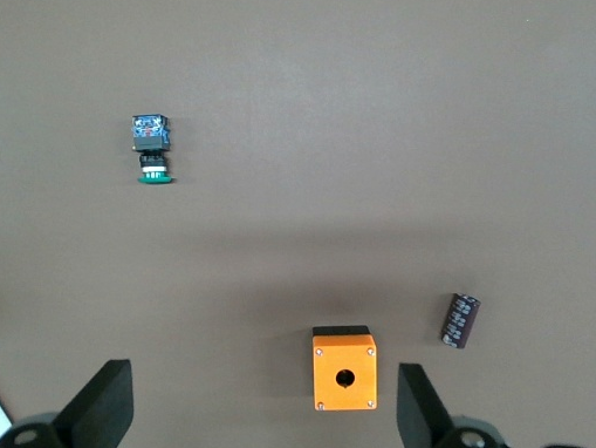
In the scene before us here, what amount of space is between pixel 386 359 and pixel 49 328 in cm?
43.5

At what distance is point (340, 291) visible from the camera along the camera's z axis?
1.881 feet

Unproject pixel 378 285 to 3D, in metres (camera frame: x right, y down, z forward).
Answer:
(0.101, 0.077, 0.572)

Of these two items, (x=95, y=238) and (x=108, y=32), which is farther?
(x=95, y=238)

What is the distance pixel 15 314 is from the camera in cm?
58.1

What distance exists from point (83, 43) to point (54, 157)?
142mm

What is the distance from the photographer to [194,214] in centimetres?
56.1

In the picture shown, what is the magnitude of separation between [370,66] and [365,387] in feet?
1.231

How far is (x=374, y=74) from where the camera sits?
21.01 inches

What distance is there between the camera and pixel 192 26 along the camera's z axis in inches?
20.78

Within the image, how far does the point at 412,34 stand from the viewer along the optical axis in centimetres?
52.6

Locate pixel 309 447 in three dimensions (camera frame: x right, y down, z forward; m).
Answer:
(0.015, 0.294, 0.605)

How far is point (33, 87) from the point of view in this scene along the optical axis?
1.771ft

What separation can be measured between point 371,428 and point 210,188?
1.233 ft

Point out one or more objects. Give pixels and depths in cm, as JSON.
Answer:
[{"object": "orange box", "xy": [343, 370], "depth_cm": 53.0}]

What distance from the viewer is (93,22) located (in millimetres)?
528
